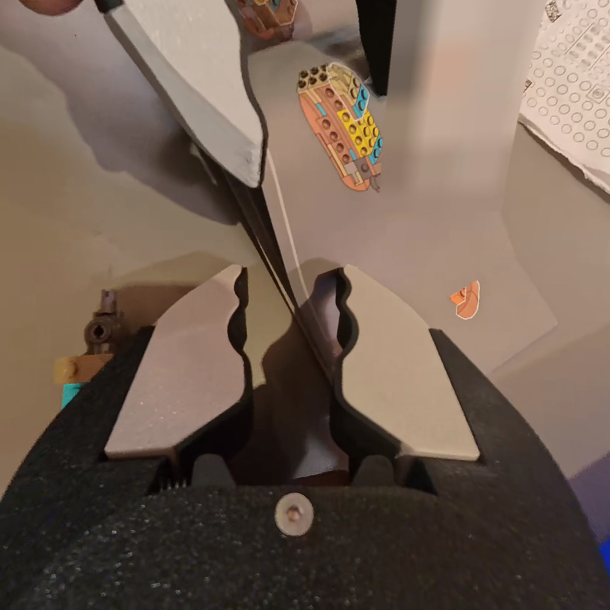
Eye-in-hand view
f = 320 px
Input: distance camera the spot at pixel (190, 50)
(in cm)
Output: Roughly 7.1 centimeters from the viewpoint.
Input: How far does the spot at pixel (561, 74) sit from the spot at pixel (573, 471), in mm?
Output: roughly 231 millimeters
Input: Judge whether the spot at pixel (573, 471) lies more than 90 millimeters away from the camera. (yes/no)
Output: yes
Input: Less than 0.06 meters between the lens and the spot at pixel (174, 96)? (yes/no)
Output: no
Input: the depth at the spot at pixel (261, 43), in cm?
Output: Around 14.2 centimeters.
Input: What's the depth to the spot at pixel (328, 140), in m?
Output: 0.117 meters or so.
